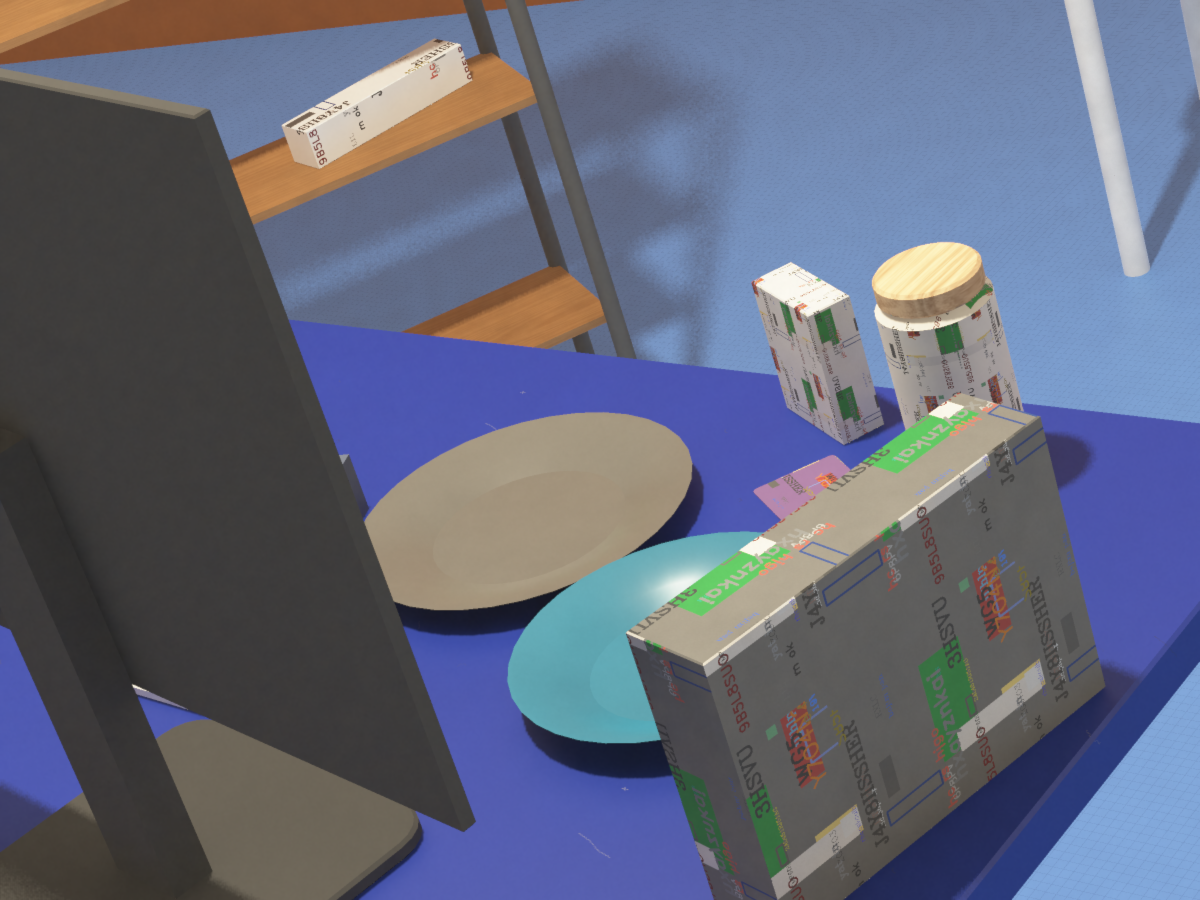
Which is nearer to us in this shot, the plate seen at (527, 509) or the box seen at (871, 657)?
Answer: The box is closest.
What's the depth of the spot at (1186, 751) in this frame? Report lengths in centimeters.
Answer: It's roughly 252 cm from the lens.
Can you tell how far the spot at (299, 435) is from the camera? Report lengths in centimeters.
Answer: It's about 126 cm away.
Between the box seen at (871, 657) and the plate seen at (527, 509), what's the distance? Report lengths in centimeters.
Answer: They're about 46 cm apart.
